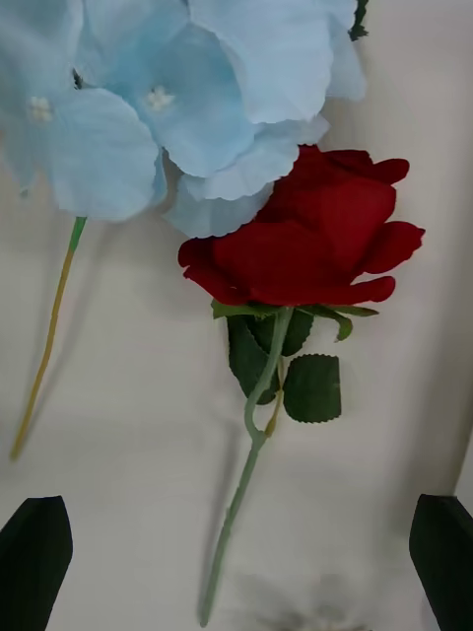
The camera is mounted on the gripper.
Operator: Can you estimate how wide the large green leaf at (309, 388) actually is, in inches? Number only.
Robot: 1.1
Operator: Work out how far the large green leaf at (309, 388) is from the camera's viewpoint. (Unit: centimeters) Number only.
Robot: 18.1
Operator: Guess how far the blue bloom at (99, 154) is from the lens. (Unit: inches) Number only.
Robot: 3.7
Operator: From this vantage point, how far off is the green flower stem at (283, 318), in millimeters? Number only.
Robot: 171
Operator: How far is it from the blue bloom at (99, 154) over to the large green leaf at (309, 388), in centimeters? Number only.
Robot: 13.3
